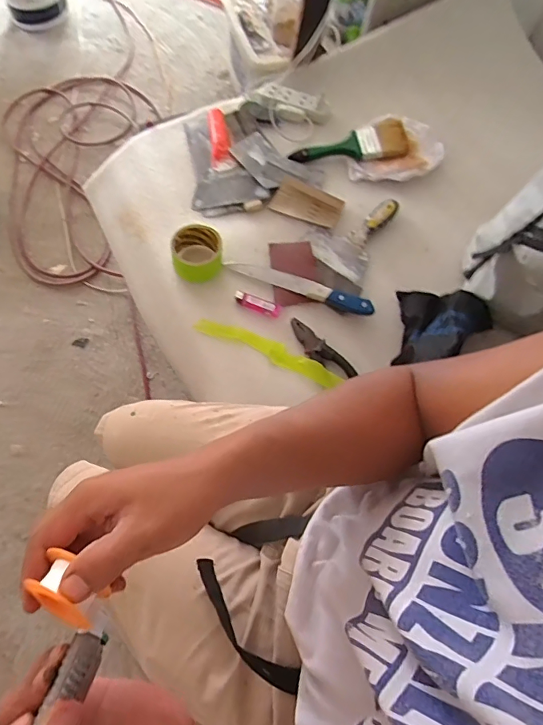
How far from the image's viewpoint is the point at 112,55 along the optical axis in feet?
5.970

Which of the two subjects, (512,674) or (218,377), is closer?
(512,674)

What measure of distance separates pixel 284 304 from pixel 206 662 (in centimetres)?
54.2

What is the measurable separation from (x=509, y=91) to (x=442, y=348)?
0.690m

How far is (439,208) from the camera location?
909mm

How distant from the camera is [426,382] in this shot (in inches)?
16.42

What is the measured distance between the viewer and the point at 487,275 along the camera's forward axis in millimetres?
752

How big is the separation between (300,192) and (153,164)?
0.992 ft

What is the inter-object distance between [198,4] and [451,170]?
159.4 cm

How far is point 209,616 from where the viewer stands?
1.414ft

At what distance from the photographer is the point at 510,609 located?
0.285 meters

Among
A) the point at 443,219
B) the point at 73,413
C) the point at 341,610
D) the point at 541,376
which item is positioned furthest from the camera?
the point at 73,413

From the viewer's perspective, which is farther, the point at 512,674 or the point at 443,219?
the point at 443,219

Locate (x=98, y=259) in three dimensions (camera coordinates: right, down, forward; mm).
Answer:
(-543, -315, 1319)

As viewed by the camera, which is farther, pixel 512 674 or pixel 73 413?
pixel 73 413

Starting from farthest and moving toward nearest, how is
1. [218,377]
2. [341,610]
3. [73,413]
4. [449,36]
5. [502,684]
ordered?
[73,413], [449,36], [218,377], [341,610], [502,684]

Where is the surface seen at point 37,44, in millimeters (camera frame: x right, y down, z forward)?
(-1023, -1368, 1832)

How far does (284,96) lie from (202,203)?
30.7 centimetres

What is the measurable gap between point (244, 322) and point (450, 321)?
0.986ft

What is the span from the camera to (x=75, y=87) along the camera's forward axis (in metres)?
1.692

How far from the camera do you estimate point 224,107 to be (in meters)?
0.934

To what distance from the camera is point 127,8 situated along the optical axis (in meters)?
1.935

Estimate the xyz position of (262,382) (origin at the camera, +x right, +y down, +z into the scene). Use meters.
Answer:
(-0.023, 0.034, 0.730)
